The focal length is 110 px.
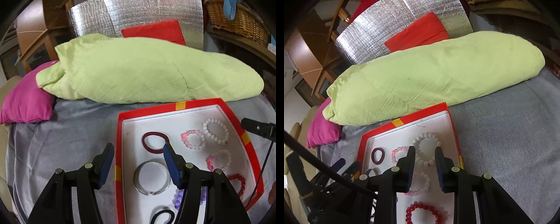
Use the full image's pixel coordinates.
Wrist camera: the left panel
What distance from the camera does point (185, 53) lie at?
0.665 ft

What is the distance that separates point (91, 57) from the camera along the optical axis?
8.18 inches

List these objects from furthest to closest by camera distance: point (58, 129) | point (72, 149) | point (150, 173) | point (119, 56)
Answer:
point (58, 129)
point (72, 149)
point (119, 56)
point (150, 173)

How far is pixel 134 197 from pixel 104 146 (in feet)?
0.40

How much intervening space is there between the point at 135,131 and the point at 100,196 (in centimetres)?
15.1

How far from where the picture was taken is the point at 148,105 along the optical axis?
0.28 meters

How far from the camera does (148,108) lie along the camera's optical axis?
227mm

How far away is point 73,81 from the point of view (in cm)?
21.3

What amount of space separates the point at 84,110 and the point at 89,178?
0.31 metres

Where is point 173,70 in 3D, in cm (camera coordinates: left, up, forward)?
(-7.8, 10.5, 20.9)

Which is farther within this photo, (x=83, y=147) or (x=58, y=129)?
(x=58, y=129)

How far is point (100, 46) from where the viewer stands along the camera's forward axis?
0.721ft

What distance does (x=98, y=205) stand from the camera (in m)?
0.13

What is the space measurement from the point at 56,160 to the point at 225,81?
0.50 metres

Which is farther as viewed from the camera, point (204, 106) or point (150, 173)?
point (204, 106)

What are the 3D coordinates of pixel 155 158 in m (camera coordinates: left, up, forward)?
(-0.031, -0.071, 0.177)

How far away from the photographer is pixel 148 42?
21.0cm
